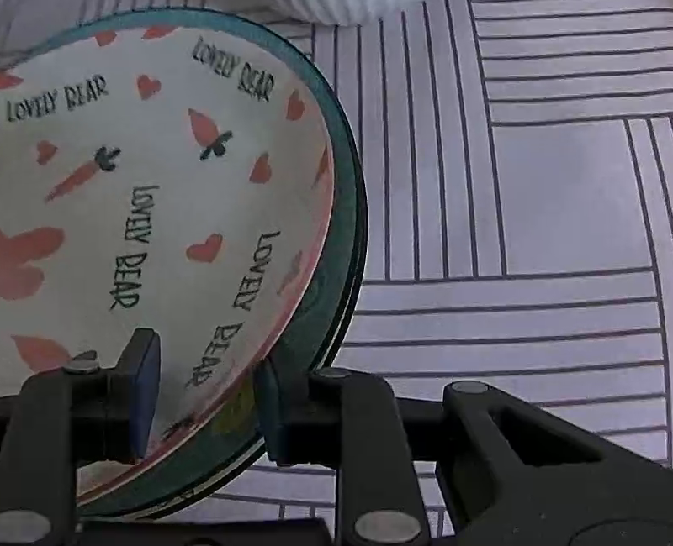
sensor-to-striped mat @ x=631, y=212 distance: 9 inches.
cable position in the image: Not in view.
